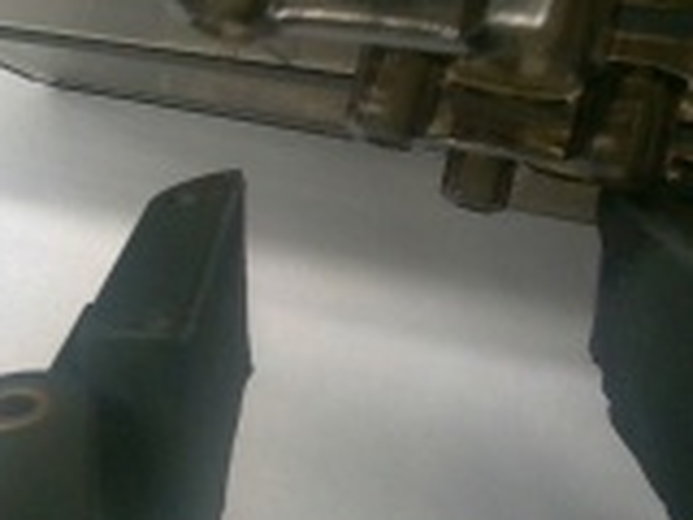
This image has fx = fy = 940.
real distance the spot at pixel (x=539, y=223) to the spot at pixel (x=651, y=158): 7 cm
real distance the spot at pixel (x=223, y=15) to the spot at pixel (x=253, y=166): 11 cm
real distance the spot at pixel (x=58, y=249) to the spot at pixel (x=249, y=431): 6 cm
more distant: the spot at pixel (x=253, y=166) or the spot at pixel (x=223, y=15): the spot at pixel (x=253, y=166)
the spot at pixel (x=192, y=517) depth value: 8 cm
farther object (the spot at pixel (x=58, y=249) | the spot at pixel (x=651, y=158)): the spot at pixel (x=58, y=249)
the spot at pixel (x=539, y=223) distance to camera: 15 cm
